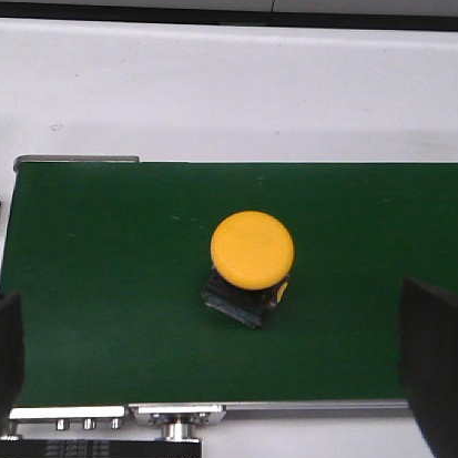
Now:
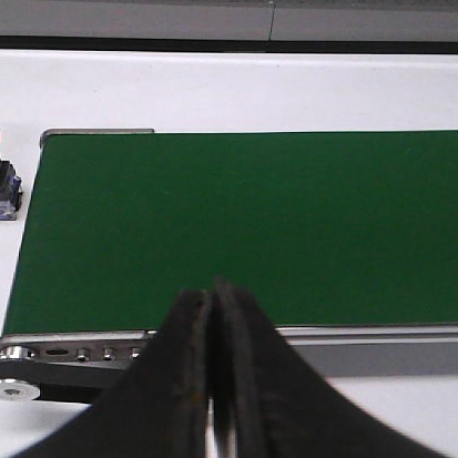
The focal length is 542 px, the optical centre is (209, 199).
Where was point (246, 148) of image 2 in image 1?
[237, 181]
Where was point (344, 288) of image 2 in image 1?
[330, 359]
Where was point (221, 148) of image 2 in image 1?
[210, 181]
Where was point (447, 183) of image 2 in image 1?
[449, 231]
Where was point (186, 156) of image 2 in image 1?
[172, 192]
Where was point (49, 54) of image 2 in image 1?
[25, 26]
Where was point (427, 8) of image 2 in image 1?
out of view
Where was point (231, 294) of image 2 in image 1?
on the gripper
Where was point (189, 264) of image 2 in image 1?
[171, 327]
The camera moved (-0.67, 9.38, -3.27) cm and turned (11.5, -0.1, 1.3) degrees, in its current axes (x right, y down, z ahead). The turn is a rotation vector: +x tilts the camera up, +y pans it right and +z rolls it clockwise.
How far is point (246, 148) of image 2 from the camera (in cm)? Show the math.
Same point in image 1: (237, 181)
Lens distortion: small
With the camera's turn undone = (237, 181) rotated by (-11.5, 0.1, -1.3) degrees = (239, 290)
Parallax in y = 290 − 148 = 142 px
Pixels from centre = 290 − 199 = 91 px
Depth = (focal length × move down − pixels from centre × move ahead) ÷ parallax = (542 × 9.38 − 91 × (-3.27)) ÷ 142 = (5083.96 − (-297.57)) ÷ 142 = 5381.53 ÷ 142 = 37.9 cm
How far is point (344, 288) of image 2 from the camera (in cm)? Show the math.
Same point in image 1: (330, 359)
Lens distortion: small
With the camera's turn undone = (330, 359) rotated by (-11.5, 0.1, -1.3) degrees = (347, 483)
Parallax in y = 483 − 288 = 195 px
Pixels from centre = 483 − 199 = 284 px
Depth = (focal length × move down − pixels from centre × move ahead) ÷ parallax = (542 × 9.38 − 284 × (-3.27)) ÷ 195 = (5083.96 − (-928.68)) ÷ 195 = 6012.64 ÷ 195 = 30.8 cm
